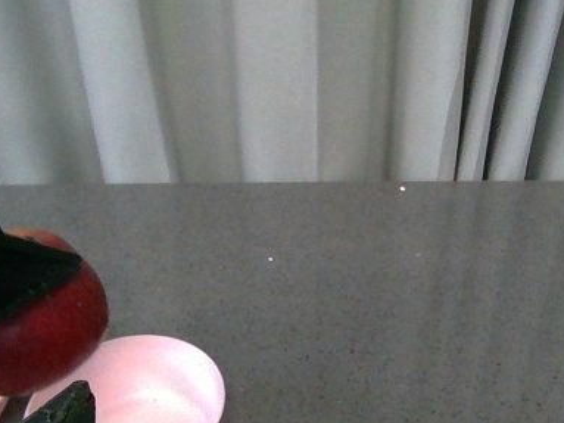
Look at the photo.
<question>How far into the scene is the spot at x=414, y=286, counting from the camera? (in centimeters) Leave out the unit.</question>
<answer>54.5</answer>
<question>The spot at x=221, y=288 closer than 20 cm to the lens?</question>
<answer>no</answer>
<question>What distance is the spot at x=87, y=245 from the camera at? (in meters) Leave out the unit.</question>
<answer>0.621</answer>
